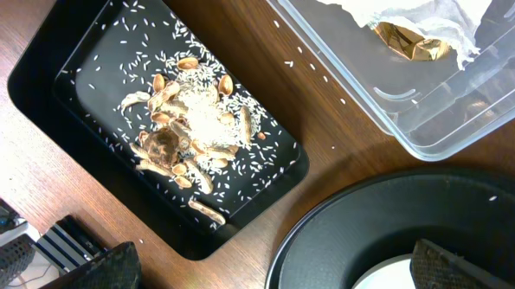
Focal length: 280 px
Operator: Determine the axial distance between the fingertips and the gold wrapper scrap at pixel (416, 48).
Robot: 17.9 cm
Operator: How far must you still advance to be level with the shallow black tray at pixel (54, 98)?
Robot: 24.2 cm
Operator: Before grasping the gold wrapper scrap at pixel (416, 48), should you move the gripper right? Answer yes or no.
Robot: yes
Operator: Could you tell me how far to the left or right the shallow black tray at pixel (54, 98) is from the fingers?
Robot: 25.4 cm left
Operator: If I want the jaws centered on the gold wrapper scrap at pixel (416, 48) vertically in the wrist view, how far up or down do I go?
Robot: 5.1 cm up
